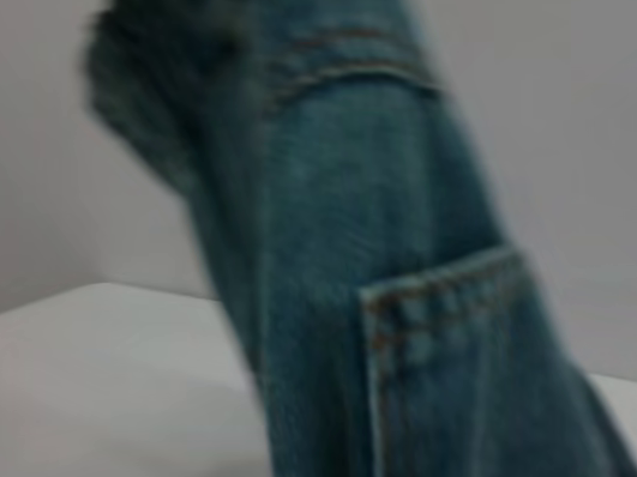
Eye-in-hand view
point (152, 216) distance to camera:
0.655 m
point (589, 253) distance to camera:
0.391 m
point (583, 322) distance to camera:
0.409 m
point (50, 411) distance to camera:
0.460 m
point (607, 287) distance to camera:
0.391 m
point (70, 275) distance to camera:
0.739 m
